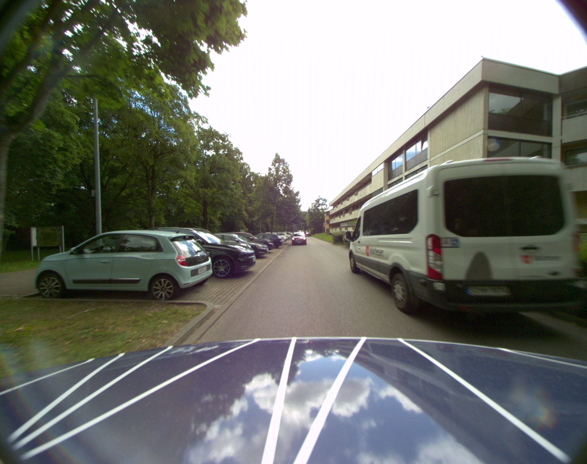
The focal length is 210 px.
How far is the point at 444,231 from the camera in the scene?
2.46 meters

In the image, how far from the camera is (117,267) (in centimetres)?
438

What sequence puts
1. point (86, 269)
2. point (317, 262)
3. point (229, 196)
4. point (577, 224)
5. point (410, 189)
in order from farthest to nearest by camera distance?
point (229, 196)
point (317, 262)
point (86, 269)
point (410, 189)
point (577, 224)

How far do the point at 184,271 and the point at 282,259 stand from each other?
335 inches

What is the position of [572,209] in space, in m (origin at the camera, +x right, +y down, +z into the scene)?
(2.73, -0.24, 2.02)

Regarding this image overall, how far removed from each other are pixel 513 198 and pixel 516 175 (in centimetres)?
23

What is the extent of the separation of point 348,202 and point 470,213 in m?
38.7

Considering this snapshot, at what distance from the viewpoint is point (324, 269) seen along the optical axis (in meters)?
9.10

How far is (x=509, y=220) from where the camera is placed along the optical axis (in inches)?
82.7

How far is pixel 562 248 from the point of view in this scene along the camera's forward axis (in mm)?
2067

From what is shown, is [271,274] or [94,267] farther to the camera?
[271,274]

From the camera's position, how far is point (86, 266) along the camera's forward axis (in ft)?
14.4

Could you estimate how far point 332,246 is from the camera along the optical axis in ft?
75.2

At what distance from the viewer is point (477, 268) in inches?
81.0

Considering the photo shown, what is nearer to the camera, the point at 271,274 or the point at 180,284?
the point at 180,284

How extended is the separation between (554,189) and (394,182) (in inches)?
819

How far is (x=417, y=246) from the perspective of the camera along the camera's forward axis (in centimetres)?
312

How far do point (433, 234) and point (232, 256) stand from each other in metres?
5.67

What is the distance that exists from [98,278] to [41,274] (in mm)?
1275

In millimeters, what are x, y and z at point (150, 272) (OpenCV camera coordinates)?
(-3019, 798, 4329)

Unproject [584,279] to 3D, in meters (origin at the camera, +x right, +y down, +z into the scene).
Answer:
(2.76, 0.43, 1.96)

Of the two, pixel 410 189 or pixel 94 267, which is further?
pixel 94 267

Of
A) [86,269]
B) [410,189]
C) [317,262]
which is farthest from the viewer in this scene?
[317,262]
